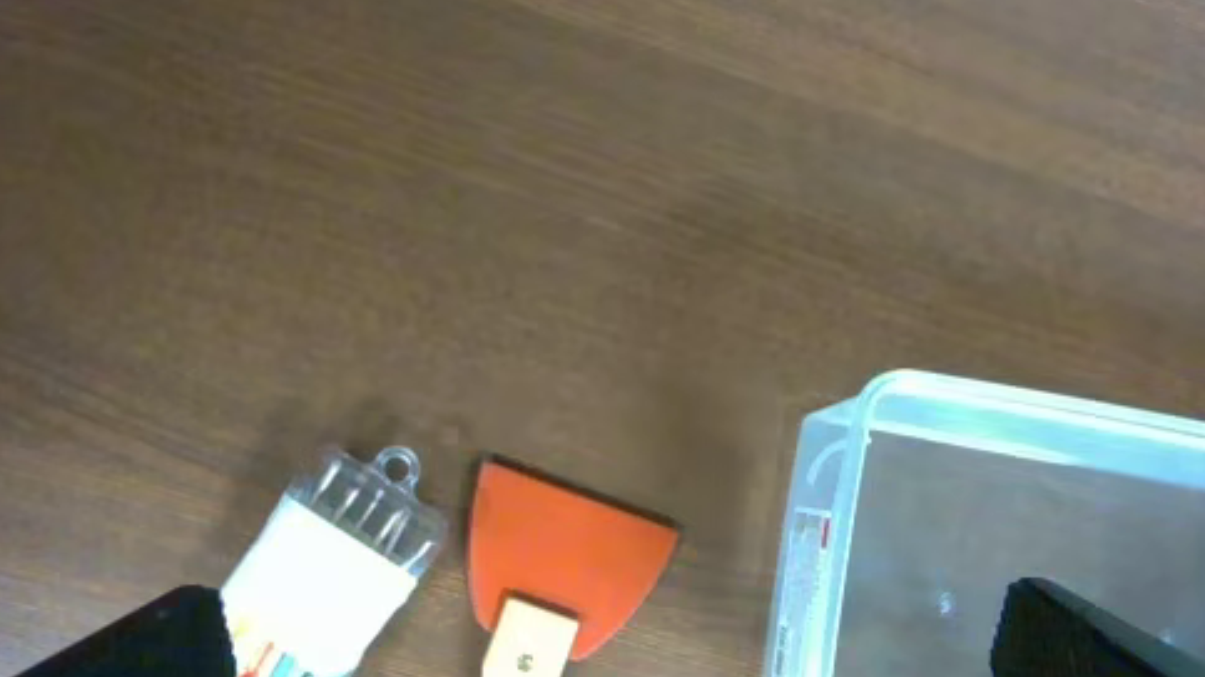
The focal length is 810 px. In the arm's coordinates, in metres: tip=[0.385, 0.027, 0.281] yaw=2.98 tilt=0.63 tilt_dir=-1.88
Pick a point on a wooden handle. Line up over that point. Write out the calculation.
Wooden handle: at (526, 658)
Going straight down, the gripper lands at: (547, 515)
Gap right in the image ≈ -0.007 m
Gap up in the image ≈ -0.061 m
Image right, in the arm's axes = (cos(yaw), sin(yaw)) = (cos(2.98), sin(2.98)) = (-0.987, 0.161)
Image up, in the arm's axes = (-sin(yaw), cos(yaw)) = (-0.161, -0.987)
Move = gap right × image right + gap up × image up = -0.007 × (-0.987, 0.161) + (-0.061) × (-0.161, -0.987) = (0.017, 0.059) m
New position = tip + move = (0.385, 0.027) + (0.017, 0.059) = (0.402, 0.086) m
Length of the move = √(0.017² + 0.059²) = 0.061 m
Lined up before moving (within 0.02 m)? 0.061 ≥ 0.02, so no
